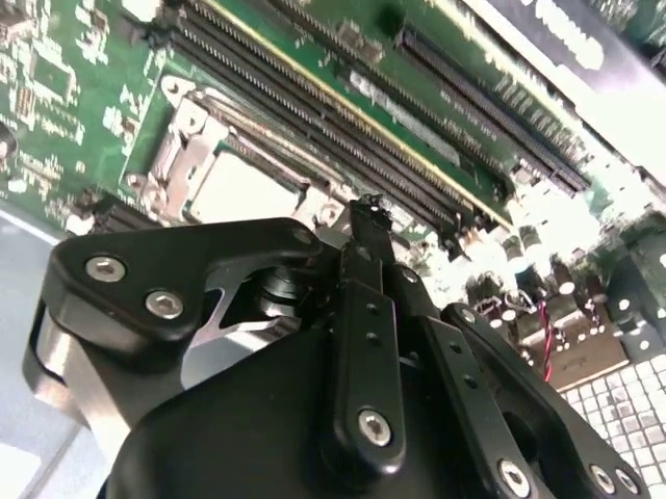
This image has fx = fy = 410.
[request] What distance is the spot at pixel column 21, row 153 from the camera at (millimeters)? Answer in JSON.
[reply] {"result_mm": 196}
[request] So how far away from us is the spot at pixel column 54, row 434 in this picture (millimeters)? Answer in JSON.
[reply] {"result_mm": 175}
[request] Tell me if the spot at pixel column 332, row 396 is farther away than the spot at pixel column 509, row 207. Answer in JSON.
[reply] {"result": false}
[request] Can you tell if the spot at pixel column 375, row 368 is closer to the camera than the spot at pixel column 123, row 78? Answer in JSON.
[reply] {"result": true}
